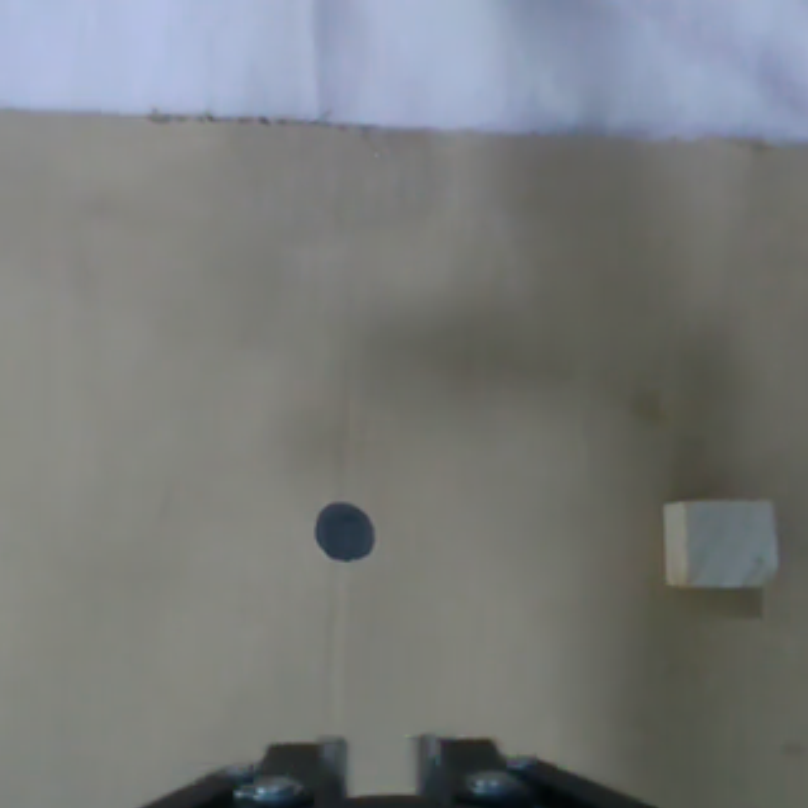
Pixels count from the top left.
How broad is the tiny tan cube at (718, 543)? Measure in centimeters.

Maybe 4 cm.

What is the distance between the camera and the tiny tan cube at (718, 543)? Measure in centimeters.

40 cm.

